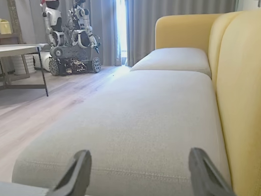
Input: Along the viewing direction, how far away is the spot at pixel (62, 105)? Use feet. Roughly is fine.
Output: 7
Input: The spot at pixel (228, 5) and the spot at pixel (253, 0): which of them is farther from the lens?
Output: spot at pixel (228, 5)
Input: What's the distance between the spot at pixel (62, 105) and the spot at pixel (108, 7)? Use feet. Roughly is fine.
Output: 7
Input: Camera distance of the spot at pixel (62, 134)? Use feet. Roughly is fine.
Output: 2
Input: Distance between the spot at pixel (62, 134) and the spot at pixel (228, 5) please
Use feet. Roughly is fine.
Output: 11
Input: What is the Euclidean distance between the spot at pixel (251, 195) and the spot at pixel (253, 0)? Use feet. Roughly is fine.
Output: 7
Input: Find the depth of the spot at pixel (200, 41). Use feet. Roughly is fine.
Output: 9
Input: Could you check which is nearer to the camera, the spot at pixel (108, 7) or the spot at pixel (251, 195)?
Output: spot at pixel (251, 195)
